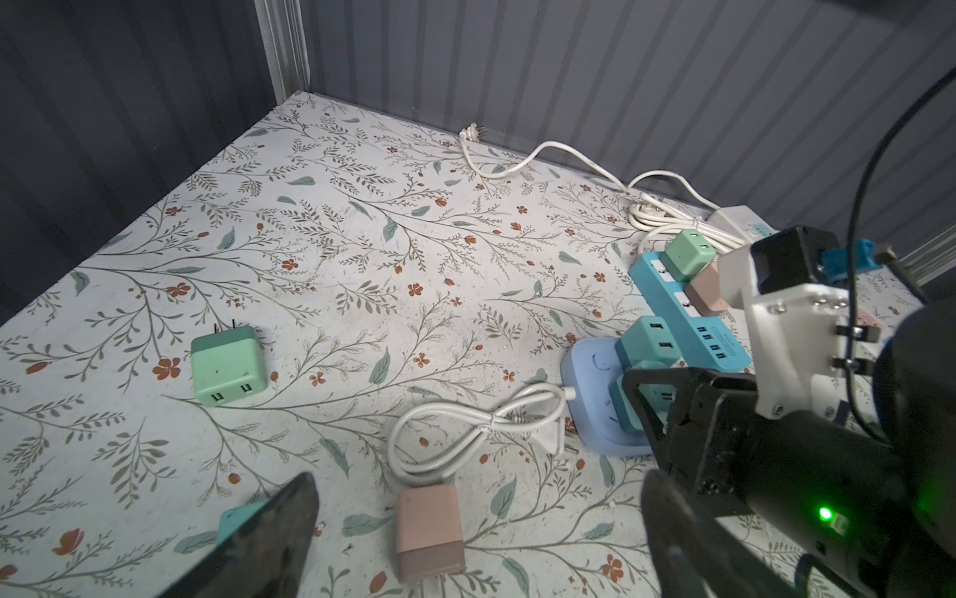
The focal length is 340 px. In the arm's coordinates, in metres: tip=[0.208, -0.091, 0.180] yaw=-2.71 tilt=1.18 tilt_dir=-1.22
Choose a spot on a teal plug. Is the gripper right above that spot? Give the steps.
Teal plug: at (227, 354)
Spot straight below the gripper: (427, 555)
Gap right in the picture ~ -0.159 m
Gap up in the picture ~ 0.113 m
Picture right, in the arm's axes = (cos(yaw), sin(yaw)) = (cos(-2.71), sin(-2.71)) = (-0.908, -0.418)
Picture up, in the arm's axes = (-sin(yaw), cos(yaw)) = (0.418, -0.908)
Move = gap right * picture right + gap up * picture up = -0.159 * (-0.908, -0.418) + 0.113 * (0.418, -0.908) = (0.192, -0.036) m
Target = tip + move = (0.208, -0.091) + (0.192, -0.036) = (0.400, -0.127) m
Length of the move = sqrt(0.192**2 + (-0.036)**2) = 0.195 m
Lined up (within 0.02 m)? 0.195 >= 0.02, so no
